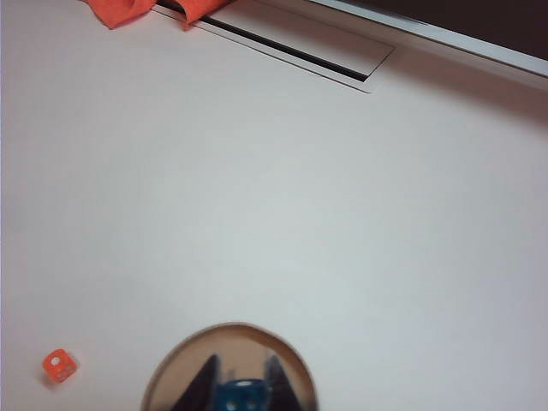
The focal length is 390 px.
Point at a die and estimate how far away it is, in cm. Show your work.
Location: (57, 364)
Edges: (49, 353), (68, 376)
Span in the image = √((68 - 49)² + (376 - 353)²) = 30 px
Real span ≈ 1.5 cm
Distance = focal length × real span / span in the image = 390 × 1.5 / 30 = 19.5 cm
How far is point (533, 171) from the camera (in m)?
0.330
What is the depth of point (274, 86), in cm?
39.2
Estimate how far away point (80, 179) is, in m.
0.296
